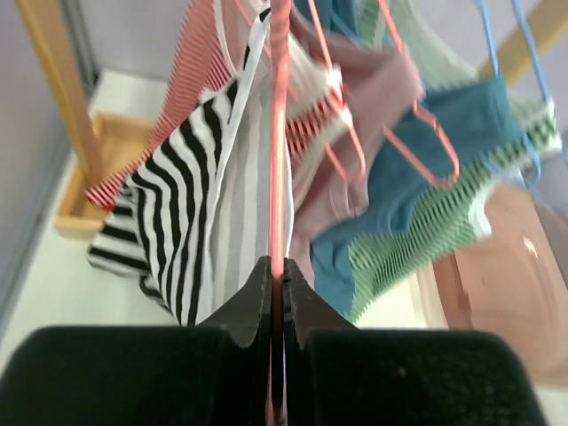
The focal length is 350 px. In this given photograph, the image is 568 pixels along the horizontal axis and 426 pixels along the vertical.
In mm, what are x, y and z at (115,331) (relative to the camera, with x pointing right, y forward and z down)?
(-17, 34, 11)

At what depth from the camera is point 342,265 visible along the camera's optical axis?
0.60 meters

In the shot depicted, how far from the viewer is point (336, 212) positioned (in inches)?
18.09

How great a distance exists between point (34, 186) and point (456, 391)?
2.370ft

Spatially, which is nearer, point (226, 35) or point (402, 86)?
point (402, 86)

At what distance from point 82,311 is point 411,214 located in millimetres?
502

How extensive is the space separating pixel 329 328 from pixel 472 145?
0.33 m

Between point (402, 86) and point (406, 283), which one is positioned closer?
point (402, 86)

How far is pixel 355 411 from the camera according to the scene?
0.096ft

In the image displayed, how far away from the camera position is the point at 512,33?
0.39 m

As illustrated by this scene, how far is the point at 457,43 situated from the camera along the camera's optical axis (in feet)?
2.26

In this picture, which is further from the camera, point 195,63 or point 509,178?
point 195,63

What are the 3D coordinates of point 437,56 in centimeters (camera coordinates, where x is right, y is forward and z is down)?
(17.7, 40.0, -18.7)

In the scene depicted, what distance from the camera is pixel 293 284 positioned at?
0.340 feet

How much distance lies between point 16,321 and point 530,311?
0.95 metres

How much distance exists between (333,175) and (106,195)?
0.41m

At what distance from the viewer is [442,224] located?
0.46m

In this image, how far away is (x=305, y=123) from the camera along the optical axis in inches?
12.84

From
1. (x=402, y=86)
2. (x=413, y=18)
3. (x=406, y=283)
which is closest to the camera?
(x=402, y=86)

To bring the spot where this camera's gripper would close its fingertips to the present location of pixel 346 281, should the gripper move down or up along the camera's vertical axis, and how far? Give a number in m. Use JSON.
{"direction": "down", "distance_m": 0.099}

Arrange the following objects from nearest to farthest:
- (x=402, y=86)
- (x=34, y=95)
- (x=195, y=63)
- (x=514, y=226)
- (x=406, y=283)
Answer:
1. (x=402, y=86)
2. (x=195, y=63)
3. (x=34, y=95)
4. (x=406, y=283)
5. (x=514, y=226)

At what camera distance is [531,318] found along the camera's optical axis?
0.73 meters

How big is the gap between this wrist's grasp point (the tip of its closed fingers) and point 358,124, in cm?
24.6

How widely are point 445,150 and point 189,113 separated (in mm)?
384

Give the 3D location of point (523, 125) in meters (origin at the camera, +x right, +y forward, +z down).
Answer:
(0.240, 0.344, -0.091)

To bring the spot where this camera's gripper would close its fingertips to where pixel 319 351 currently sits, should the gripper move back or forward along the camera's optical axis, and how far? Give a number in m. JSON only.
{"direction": "back", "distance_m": 0.115}

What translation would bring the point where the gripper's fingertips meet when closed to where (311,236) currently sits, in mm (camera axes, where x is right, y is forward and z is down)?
(43, 390, 12)
